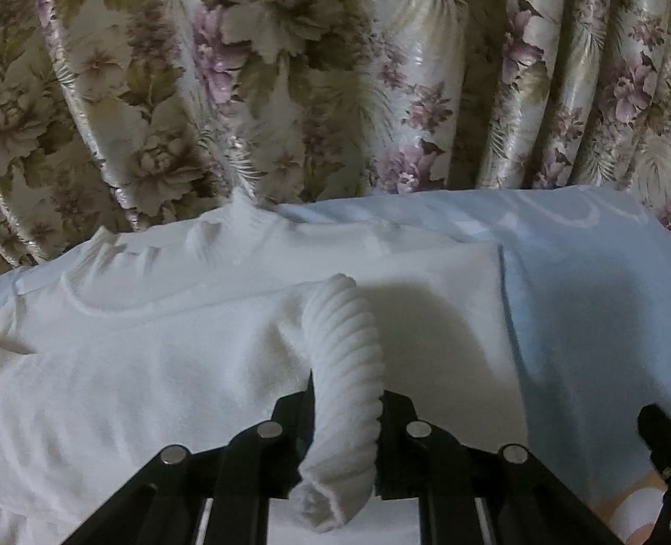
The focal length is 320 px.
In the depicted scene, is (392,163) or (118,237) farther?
(392,163)

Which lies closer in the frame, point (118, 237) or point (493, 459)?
point (493, 459)

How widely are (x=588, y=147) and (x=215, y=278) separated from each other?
547 mm

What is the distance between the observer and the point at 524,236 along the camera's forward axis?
0.641 feet

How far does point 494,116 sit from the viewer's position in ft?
1.16

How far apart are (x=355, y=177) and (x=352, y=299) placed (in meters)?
0.42

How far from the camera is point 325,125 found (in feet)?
1.32

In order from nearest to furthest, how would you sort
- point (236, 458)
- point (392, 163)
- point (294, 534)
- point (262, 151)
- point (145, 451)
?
point (236, 458) → point (294, 534) → point (145, 451) → point (262, 151) → point (392, 163)

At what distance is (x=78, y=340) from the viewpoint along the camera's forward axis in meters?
0.17

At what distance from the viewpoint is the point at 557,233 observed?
0.20 metres

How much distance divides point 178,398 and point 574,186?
38.8cm

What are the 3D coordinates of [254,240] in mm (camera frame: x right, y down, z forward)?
(-52, -21, 197)

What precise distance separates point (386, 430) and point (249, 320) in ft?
0.32

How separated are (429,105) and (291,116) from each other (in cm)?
15.9

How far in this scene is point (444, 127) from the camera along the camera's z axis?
1.073ft

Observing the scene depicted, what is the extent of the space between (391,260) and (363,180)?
34.6 cm

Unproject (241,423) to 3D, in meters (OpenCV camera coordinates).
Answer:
(-0.043, 0.067, 0.127)

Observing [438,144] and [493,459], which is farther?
[438,144]

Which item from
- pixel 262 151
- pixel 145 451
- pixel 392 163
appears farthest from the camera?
pixel 392 163

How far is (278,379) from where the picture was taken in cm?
12.8

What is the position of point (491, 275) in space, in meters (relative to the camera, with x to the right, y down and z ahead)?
(0.089, 0.001, 0.167)

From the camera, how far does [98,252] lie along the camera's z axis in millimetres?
209

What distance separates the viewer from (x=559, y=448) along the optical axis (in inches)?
4.24
